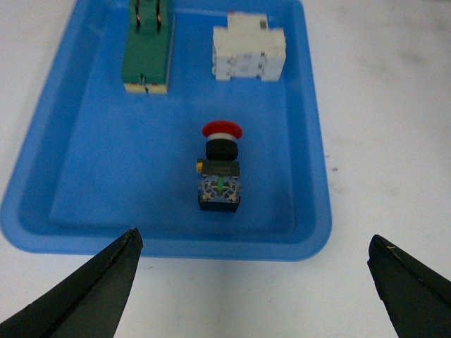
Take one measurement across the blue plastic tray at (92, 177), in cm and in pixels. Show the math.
Real size: about 25.9 cm
Edge pixels: (29, 130), (320, 130)
Apparent size = 320 - 29 = 291 px
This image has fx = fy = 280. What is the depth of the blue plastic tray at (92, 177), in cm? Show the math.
Distance from the camera = focal length * real size / apparent size = 280 * 25.9 / 291 = 24.9 cm
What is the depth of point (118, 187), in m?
0.261
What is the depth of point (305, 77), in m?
0.291
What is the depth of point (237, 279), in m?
0.236
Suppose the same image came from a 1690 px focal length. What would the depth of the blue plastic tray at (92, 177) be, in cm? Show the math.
Distance from the camera = focal length * real size / apparent size = 1690 * 25.9 / 291 = 150.4 cm
